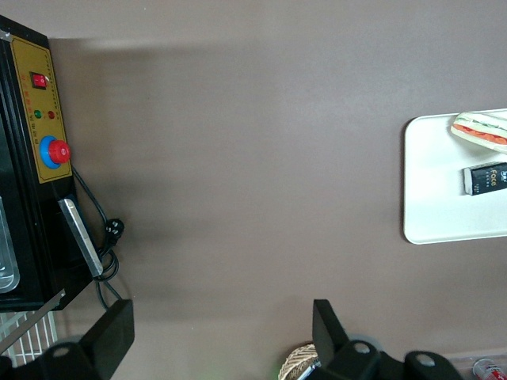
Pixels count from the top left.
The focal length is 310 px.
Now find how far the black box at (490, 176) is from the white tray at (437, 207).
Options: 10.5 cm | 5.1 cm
10.5 cm

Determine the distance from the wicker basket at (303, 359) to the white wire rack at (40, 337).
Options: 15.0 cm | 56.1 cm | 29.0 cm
56.1 cm

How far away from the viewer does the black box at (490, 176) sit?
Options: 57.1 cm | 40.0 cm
57.1 cm

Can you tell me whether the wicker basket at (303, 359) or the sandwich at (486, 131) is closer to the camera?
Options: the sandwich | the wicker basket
the sandwich

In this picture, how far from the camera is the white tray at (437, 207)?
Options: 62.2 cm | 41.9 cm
62.2 cm

